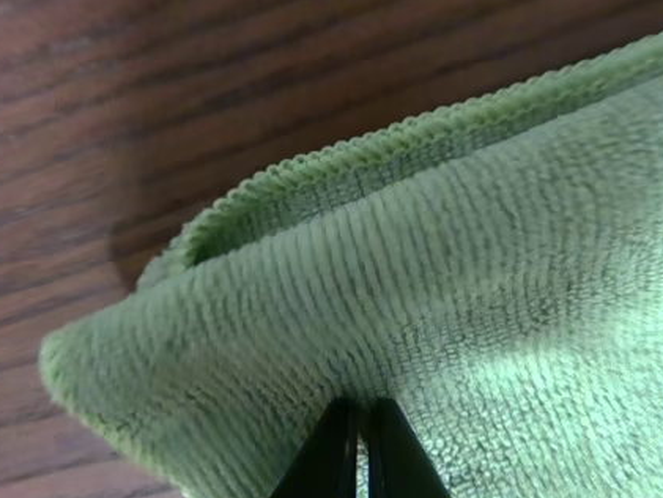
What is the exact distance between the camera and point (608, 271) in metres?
0.079

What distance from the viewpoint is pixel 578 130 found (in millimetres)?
76

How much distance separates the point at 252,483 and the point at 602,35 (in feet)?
0.318

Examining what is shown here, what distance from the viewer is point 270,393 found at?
0.280 feet

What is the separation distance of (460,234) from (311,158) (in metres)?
0.028

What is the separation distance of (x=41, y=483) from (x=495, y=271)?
0.330 feet

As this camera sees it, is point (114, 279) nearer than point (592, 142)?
No

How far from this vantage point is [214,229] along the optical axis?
86 mm

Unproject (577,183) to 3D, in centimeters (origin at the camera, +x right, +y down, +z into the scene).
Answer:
(3.7, -1.0, 7.5)

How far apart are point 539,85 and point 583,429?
0.196ft

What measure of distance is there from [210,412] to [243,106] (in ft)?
0.167

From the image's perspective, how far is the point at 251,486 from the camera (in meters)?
0.092

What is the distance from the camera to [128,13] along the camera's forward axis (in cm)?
8.3

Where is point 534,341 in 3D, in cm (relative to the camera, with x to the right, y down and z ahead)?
(3.4, 1.5, 8.3)

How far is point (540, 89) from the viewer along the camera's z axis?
80mm

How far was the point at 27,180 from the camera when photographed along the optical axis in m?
0.091

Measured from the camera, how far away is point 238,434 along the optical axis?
0.088 metres

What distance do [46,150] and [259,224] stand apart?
39mm

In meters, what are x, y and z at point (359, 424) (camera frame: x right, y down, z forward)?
(0.005, 0.030, 0.087)
